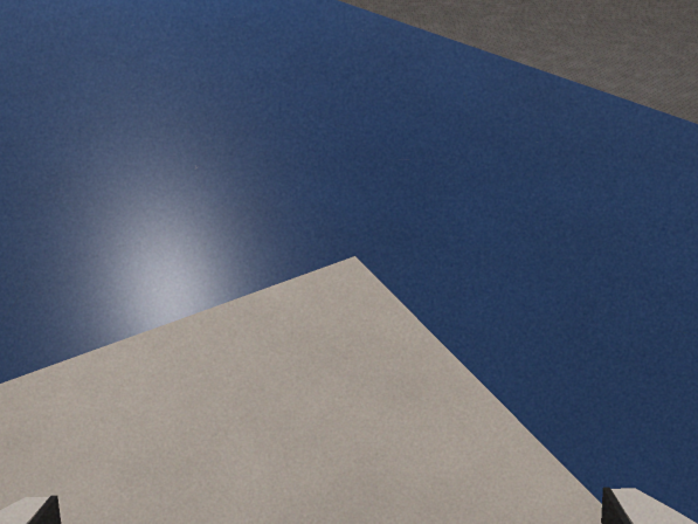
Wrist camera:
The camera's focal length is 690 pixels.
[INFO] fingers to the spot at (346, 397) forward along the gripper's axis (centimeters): 11.5
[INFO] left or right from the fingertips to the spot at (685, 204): right
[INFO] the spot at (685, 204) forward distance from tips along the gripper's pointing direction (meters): 0.240
